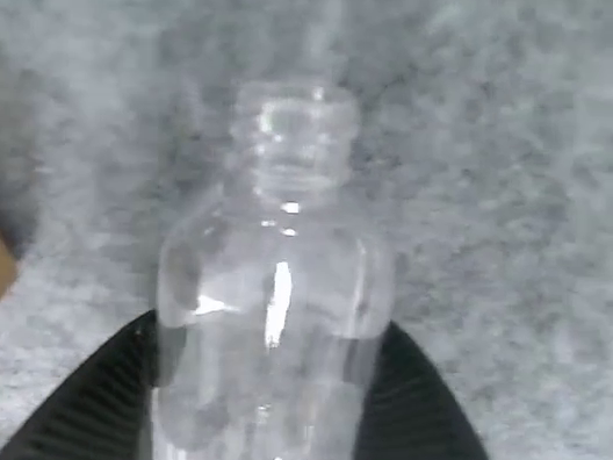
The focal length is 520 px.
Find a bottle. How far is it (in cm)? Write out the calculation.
Pixel: (275, 273)
Endpoints: (157, 294), (392, 304)
Size in pixels = √((392 - 157)² + (304 - 294)²) = 235 px
Physical size ≈ 5.3 cm
Depth = focal length × physical size / size in pixels = 520 × 5.3 / 235 = 11.7 cm
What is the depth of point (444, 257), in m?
0.118
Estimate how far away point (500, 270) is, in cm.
11.9
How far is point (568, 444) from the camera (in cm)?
14.2
